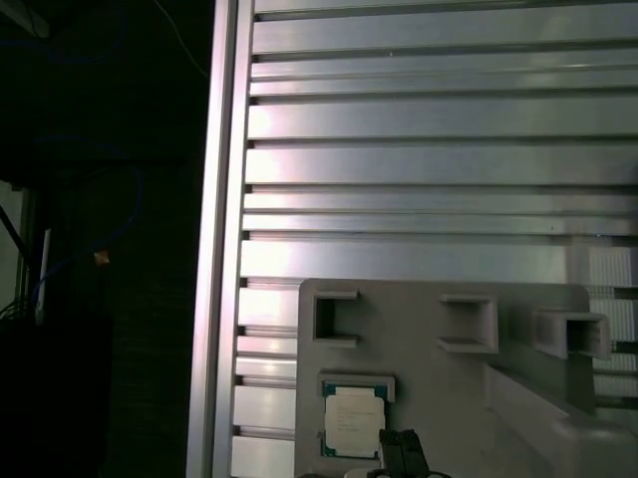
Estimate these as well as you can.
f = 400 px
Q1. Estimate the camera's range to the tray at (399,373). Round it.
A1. About 30 cm

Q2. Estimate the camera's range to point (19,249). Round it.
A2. About 104 cm

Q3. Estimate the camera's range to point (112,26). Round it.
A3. About 132 cm

